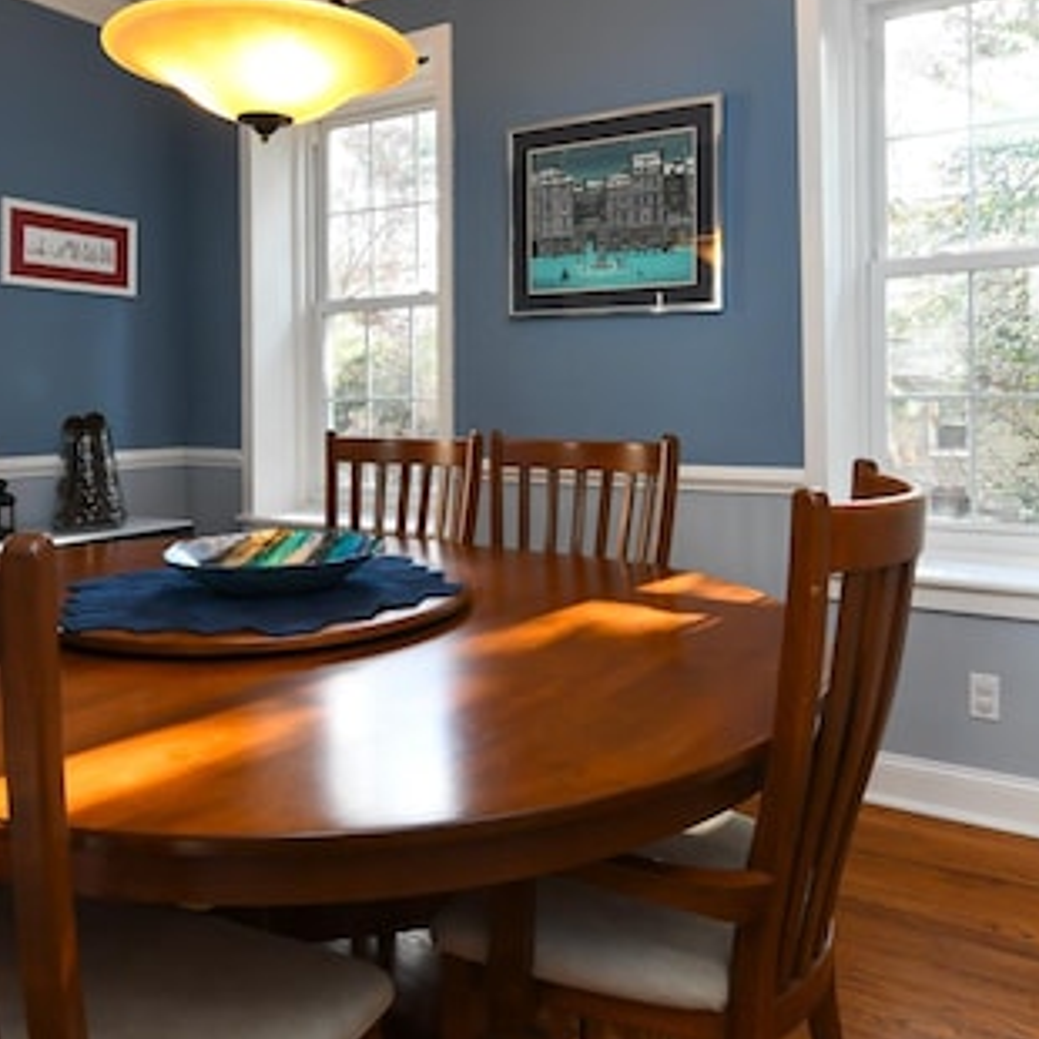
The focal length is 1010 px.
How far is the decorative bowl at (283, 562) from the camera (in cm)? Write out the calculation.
Edge pixels: (164, 561), (376, 547)
Real size ≈ 35.6 cm
Apparent size = √((376 − 164)² + (561 − 547)²) = 212 px
Depth = focal length × real size ÷ apparent size = 1010 × 35.6 ÷ 212 = 169.6 cm
